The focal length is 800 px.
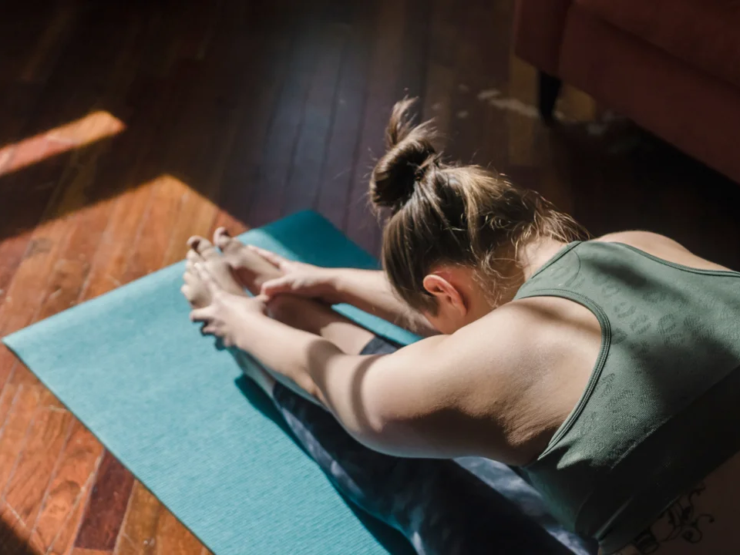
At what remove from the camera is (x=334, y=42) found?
2128mm

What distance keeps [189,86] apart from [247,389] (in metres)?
0.92

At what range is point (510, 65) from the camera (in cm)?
208

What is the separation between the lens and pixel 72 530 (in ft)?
4.06

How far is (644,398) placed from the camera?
79 centimetres

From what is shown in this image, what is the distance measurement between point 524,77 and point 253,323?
1.13 m

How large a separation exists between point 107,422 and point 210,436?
178 millimetres

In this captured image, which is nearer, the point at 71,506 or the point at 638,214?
the point at 71,506

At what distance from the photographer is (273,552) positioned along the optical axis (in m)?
1.20

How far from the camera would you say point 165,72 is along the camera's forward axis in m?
2.01

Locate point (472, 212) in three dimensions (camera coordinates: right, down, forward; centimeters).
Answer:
(12, -8, 96)

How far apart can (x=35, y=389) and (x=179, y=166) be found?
24.4 inches

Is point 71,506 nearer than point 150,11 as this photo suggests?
Yes

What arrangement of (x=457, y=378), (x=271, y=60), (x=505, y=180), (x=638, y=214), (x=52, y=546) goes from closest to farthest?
(x=457, y=378)
(x=505, y=180)
(x=52, y=546)
(x=638, y=214)
(x=271, y=60)

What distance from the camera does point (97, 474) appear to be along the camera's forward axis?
130 cm

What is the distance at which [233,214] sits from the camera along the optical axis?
1704mm

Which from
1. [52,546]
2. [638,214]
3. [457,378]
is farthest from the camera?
[638,214]

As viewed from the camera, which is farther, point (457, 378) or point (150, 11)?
point (150, 11)

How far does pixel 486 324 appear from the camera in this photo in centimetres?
88

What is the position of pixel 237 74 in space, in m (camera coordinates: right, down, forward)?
(-0.34, -0.52, 2.02)

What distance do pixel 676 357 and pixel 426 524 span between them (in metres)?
0.47

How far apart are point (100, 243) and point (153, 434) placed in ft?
1.58

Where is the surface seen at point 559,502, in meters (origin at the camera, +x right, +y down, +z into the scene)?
(0.21, 0.25, 0.88)
